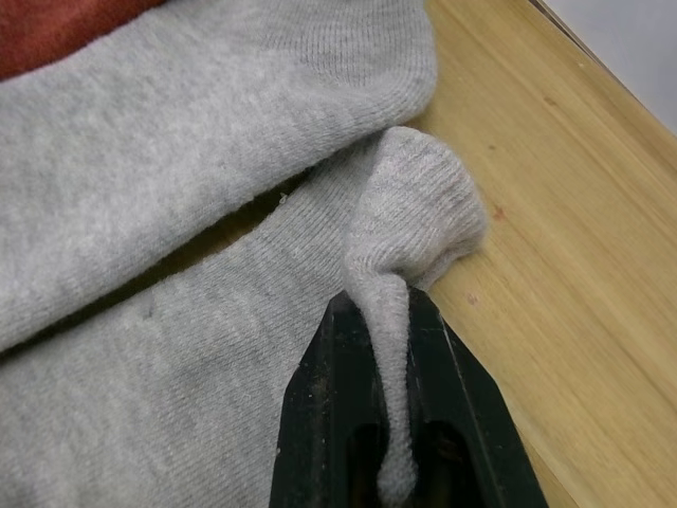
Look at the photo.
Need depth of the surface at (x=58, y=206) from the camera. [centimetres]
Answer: The surface at (x=58, y=206) sits about 9.6 centimetres away.
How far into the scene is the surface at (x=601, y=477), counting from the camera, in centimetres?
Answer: I'd say 9.6 centimetres.
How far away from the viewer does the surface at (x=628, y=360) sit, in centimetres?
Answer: It's 11.0 centimetres away.
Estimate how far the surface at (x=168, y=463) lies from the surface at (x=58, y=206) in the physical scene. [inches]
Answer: That's roughly 2.5 inches.
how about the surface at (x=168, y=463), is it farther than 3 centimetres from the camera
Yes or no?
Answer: Yes
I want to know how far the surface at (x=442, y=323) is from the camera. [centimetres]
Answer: Around 7.5 centimetres.
